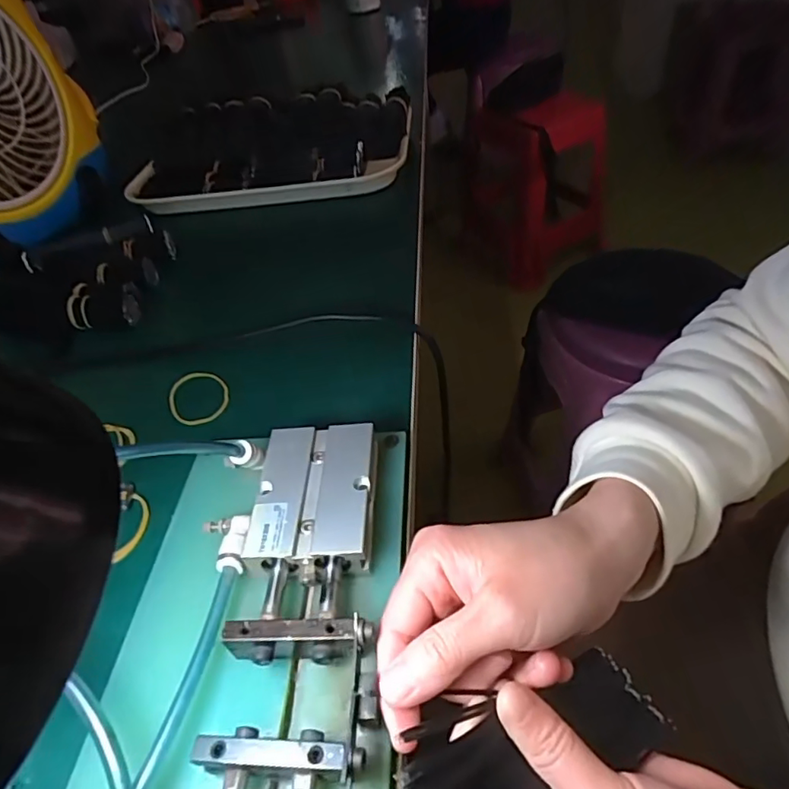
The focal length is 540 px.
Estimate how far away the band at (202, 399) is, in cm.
35.8
